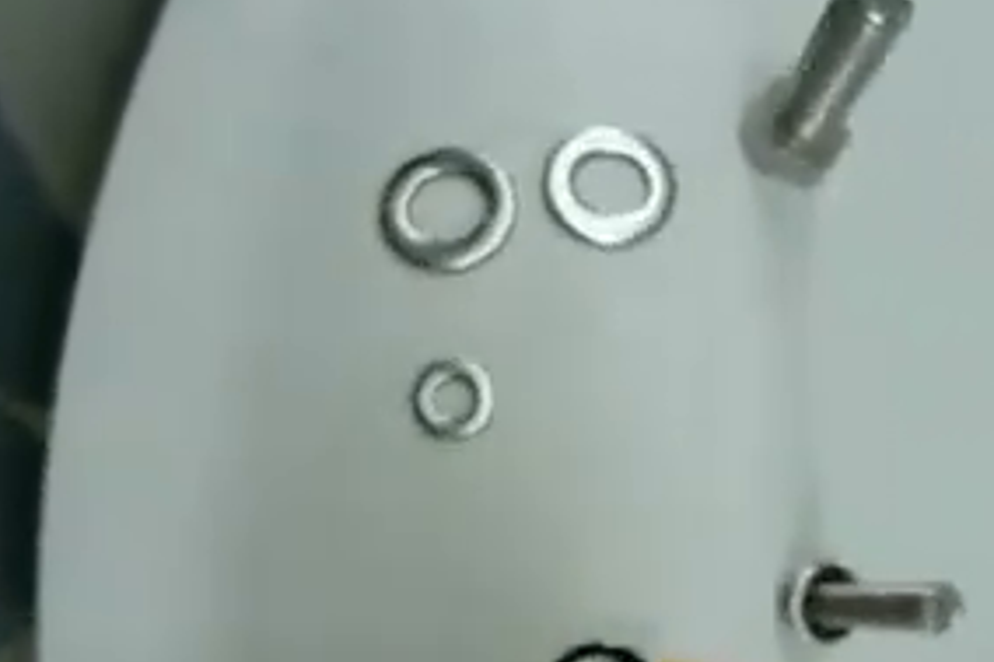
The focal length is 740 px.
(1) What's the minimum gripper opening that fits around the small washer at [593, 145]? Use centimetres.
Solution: 3.5 cm
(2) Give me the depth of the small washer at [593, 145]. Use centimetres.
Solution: 20.3 cm
